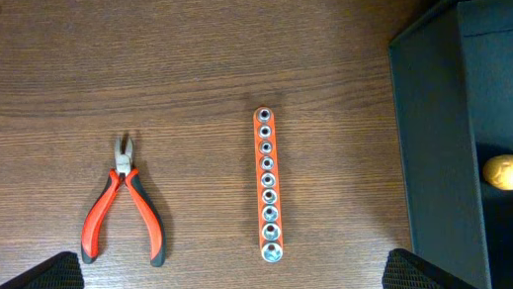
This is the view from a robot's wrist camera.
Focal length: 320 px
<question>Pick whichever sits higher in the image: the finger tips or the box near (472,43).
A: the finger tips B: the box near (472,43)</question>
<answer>B</answer>
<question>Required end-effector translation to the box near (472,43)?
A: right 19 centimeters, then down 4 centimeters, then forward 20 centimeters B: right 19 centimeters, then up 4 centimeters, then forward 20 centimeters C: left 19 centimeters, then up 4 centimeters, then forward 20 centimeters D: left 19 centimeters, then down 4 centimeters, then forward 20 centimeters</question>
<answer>B</answer>
